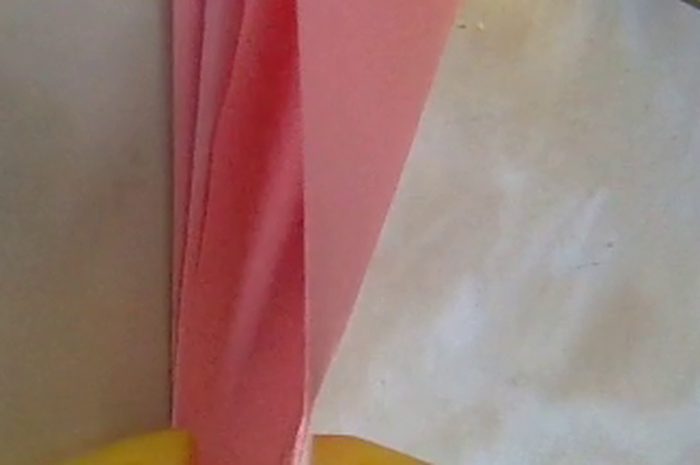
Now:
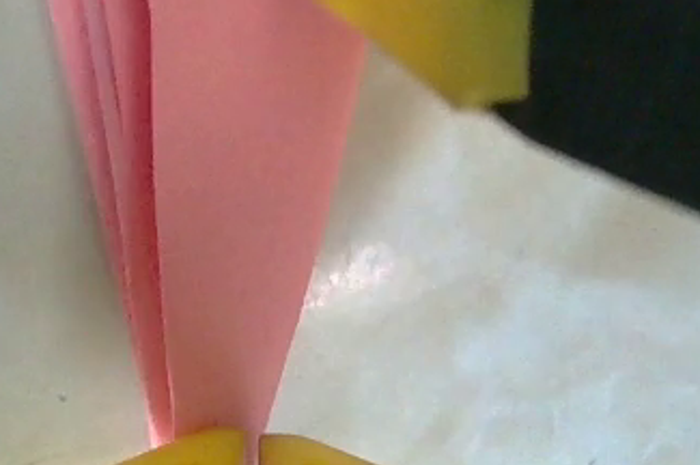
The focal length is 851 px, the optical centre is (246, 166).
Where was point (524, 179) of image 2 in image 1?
[519, 321]
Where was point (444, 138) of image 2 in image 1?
[462, 292]
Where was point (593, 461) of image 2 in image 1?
out of view
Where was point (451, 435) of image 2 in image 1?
out of view
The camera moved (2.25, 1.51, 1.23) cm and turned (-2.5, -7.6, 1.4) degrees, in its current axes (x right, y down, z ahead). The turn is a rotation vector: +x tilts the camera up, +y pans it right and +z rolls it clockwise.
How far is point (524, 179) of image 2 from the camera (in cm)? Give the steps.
Match in image 1: (519, 321)
Lens distortion: small
Corrected for the turn = (519, 321) rotated by (2.5, 7.6, -1.4) degrees = (651, 282)
Parallax in x = 651 − 524 = 127 px
Pixels from centre = 651 − 246 = 405 px
Depth = (focal length × move right − pixels from centre × move ahead) / parallax = (851 × 2.25 − 405 × 1.23) / 127 = (1914.75 − 498.15) / 127 = 1416.6 / 127 = 11.2 cm
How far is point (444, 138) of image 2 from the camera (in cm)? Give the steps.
Match in image 1: (462, 292)
Lens distortion: small
Corrected for the turn = (462, 292) rotated by (2.5, 7.6, -1.4) degrees = (588, 252)
Parallax in x = 588 − 444 = 144 px
Pixels from centre = 588 − 246 = 342 px
Depth = (focal length × move right − pixels from centre × move ahead) / parallax = (851 × 2.25 − 342 × 1.23) / 144 = (1914.75 − 420.66) / 144 = 1494.09 / 144 = 10.4 cm
